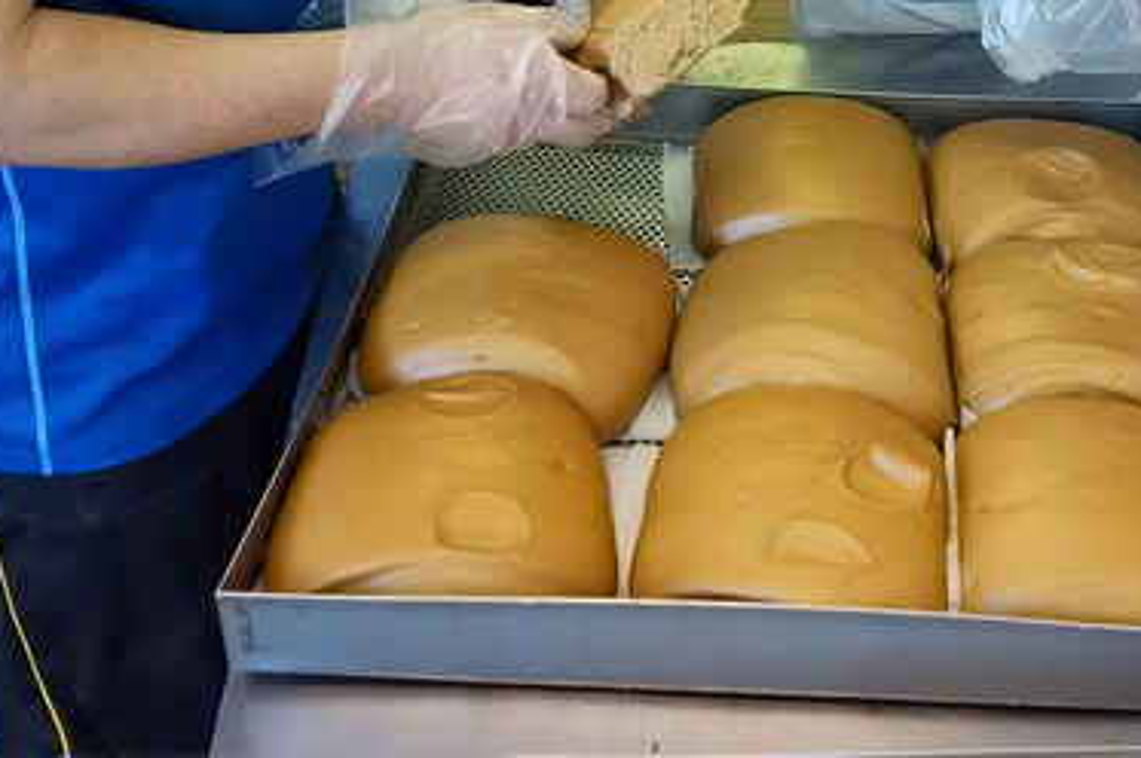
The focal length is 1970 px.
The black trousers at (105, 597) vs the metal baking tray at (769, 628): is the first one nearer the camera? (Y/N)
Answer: N.
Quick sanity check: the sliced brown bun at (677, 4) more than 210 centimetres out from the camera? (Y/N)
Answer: N.
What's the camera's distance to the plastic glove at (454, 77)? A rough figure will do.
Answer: Close to 121 centimetres.
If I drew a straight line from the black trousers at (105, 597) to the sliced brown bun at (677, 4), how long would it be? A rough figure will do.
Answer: roughly 57 centimetres
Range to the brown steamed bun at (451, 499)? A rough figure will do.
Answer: Roughly 111 centimetres.
